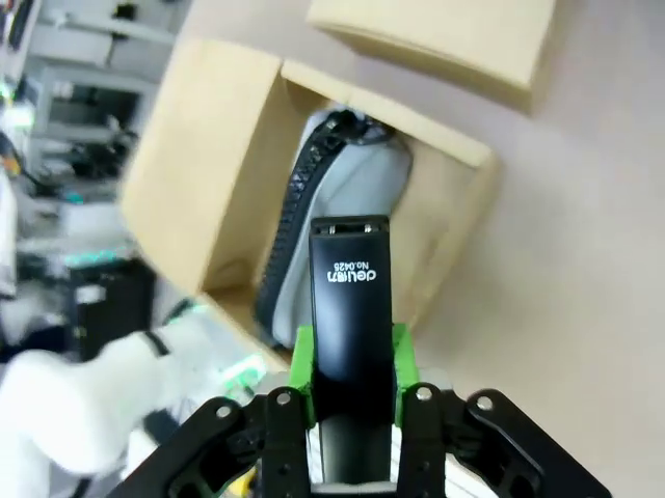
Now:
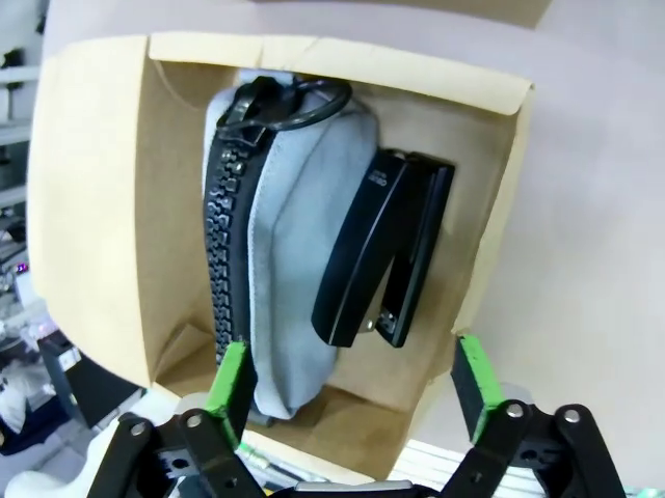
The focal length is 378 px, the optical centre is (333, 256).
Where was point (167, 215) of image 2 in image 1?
[257, 178]
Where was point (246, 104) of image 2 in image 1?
[334, 124]
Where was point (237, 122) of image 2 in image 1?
[326, 133]
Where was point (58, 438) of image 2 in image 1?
hidden
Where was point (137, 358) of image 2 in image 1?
[194, 273]
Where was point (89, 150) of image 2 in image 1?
[217, 118]
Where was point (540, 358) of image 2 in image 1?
[484, 359]
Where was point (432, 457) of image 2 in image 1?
hidden
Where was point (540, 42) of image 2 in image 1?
[534, 131]
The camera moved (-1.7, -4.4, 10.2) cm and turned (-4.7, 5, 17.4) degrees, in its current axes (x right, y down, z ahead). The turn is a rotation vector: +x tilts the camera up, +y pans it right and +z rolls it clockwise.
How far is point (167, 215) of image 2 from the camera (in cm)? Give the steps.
In image 1: (257, 178)
Lens distortion: too large to triangulate
Depth by eye ≈ 22.3 cm
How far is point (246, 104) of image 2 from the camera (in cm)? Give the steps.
In image 1: (334, 124)
Lens distortion: too large to triangulate
Depth by eye ≈ 15.5 cm
